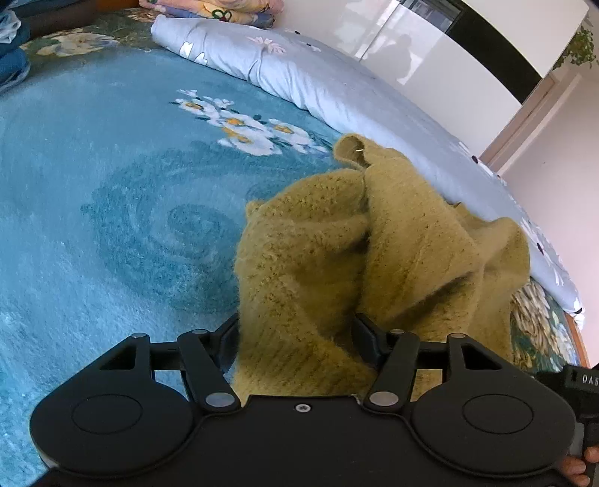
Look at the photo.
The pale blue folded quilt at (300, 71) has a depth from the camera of 430 mm.
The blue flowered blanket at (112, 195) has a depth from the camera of 171 mm.
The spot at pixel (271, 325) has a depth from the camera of 113 mm.
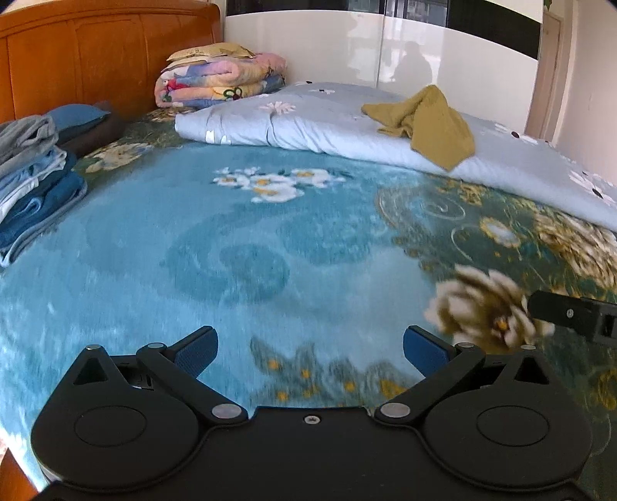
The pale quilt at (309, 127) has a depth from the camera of 555 mm.
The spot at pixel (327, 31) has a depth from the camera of 1367 mm.
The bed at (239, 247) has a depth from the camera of 313 mm.
